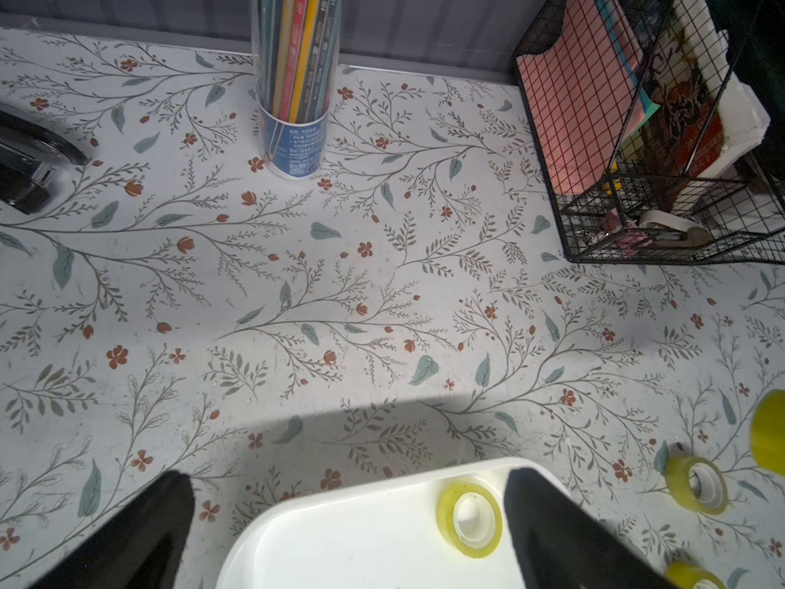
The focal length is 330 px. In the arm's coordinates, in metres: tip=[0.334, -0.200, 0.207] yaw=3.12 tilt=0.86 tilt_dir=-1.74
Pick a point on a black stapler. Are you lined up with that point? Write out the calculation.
Black stapler: pixel (0, 149)
Where the gripper would land, going straight down: (304, 454)
Gap right in the image ~ -0.270 m
Gap up in the image ~ 0.226 m
Image right, in the arm's axes = (cos(yaw), sin(yaw)) = (cos(3.12), sin(3.12)) = (-1.000, 0.022)
Image up, in the arm's axes = (-sin(yaw), cos(yaw)) = (-0.022, -1.000)
Move = gap right * image right + gap up * image up = -0.270 * (-1.000, 0.022) + 0.226 * (-0.022, -1.000) = (0.265, -0.232) m
Goal = tip + move = (0.334, -0.200) + (0.265, -0.232) = (0.599, -0.432) m
Distance to move = sqrt(0.265**2 + (-0.232)**2) = 0.352 m
Lined up (within 0.02 m)? 0.352 >= 0.02, so no
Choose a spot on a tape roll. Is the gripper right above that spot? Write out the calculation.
Tape roll: pixel (469, 511)
Where the gripper would land, going straight down: (304, 454)
Gap right in the image ~ 0.139 m
Gap up in the image ~ -0.041 m
Image right, in the arm's axes = (cos(yaw), sin(yaw)) = (cos(3.12), sin(3.12)) = (-1.000, 0.022)
Image up, in the arm's axes = (-sin(yaw), cos(yaw)) = (-0.022, -1.000)
Move = gap right * image right + gap up * image up = 0.139 * (-1.000, 0.022) + (-0.041) * (-0.022, -1.000) = (-0.138, 0.044) m
Goal = tip + move = (0.334, -0.200) + (-0.138, 0.044) = (0.196, -0.156) m
Distance to move = sqrt((-0.138)**2 + 0.044**2) = 0.145 m
Lined up (within 0.02 m)? 0.145 >= 0.02, so no
